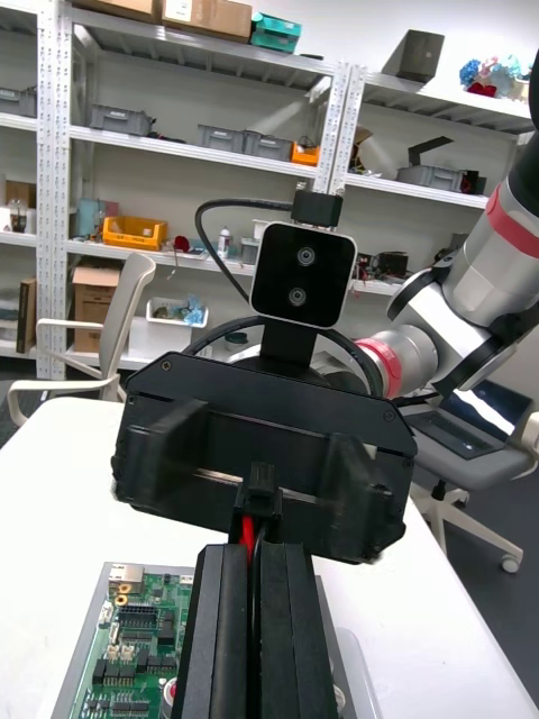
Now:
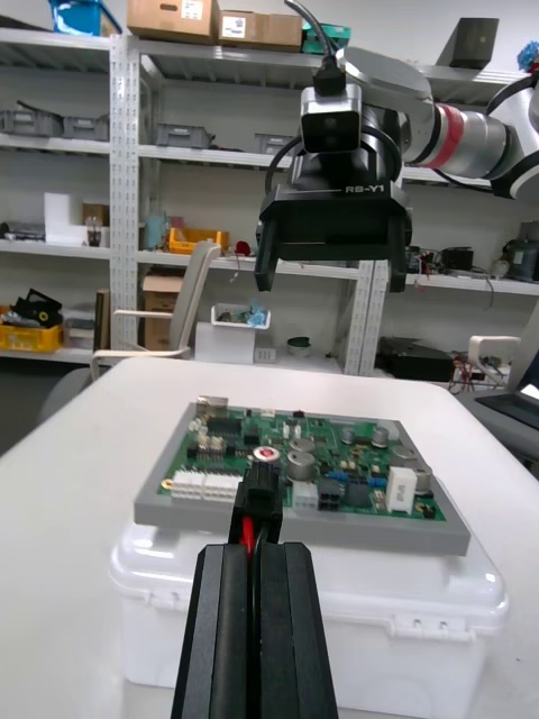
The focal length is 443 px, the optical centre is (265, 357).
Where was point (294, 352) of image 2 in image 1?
[232, 349]
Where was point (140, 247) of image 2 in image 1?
[71, 235]
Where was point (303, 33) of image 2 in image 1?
[252, 24]
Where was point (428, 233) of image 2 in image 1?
[366, 235]
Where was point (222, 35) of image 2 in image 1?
[166, 15]
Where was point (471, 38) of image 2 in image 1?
[417, 52]
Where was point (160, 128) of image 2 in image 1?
[94, 109]
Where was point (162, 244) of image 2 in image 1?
[95, 233]
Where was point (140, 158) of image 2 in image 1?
[72, 140]
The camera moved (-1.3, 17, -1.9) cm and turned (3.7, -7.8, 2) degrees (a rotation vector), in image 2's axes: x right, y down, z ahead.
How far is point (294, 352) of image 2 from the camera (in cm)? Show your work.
In image 1: (232, 349)
Lens distortion: small
With the camera's turn undone = (232, 349) rotated by (-3.7, 7.8, -2) degrees = (293, 378)
Shift in y = 378 − 352 = 26 px
Pixels from centre = 378 − 357 = 21 px
Depth = (focal length × move down − pixels from centre × move ahead) / shift = (443 × 17 − 21 × (-1.9)) / 26 = (7531 − (-39.9)) / 26 = 7570.9 / 26 = 291.2 cm
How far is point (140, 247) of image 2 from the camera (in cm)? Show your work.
In image 1: (71, 235)
Lens distortion: small
With the camera's turn undone = (71, 235) rotated by (-3.7, 7.8, -2) degrees = (138, 276)
Shift in y = 276 − 247 = 29 px
Pixels from centre = 276 − 357 = -81 px
Depth = (focal length × move down − pixels from centre × move ahead) / shift = (443 × 17 − (-81) × (-1.9)) / 29 = (7531 − 153.9) / 29 = 7377.1 / 29 = 254.4 cm
